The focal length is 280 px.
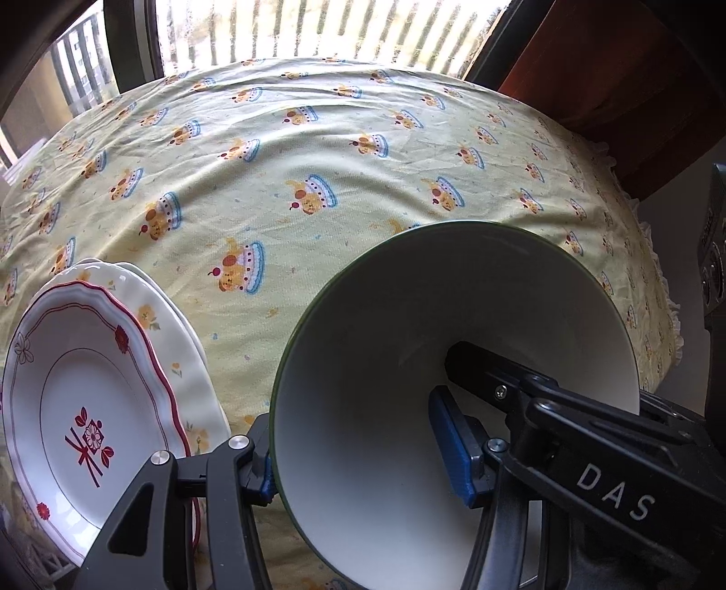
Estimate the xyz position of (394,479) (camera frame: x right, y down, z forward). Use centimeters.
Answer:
(1.2, 6.6, 9.9)

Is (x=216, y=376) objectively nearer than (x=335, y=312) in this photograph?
No

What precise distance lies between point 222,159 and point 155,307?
14.3 centimetres

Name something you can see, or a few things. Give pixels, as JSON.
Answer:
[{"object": "red-trimmed plate", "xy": [91, 409]}, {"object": "red curtain", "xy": [613, 68]}]

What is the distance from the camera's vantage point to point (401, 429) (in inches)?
4.38

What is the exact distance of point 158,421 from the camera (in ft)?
0.283

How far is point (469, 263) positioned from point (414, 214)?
5.00 inches

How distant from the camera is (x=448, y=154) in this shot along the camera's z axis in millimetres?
243

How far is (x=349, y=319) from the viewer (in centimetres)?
9.2

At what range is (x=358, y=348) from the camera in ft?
0.329

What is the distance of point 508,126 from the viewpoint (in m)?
0.314

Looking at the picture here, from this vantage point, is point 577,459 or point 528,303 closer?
point 577,459

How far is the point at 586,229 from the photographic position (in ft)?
0.920

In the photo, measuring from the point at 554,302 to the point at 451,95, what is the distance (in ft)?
1.275

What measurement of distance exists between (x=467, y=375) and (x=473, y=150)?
0.274 meters

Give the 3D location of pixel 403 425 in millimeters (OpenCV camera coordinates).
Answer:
(16, 46, 112)

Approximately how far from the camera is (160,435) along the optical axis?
0.086 meters

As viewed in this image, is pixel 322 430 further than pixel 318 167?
No
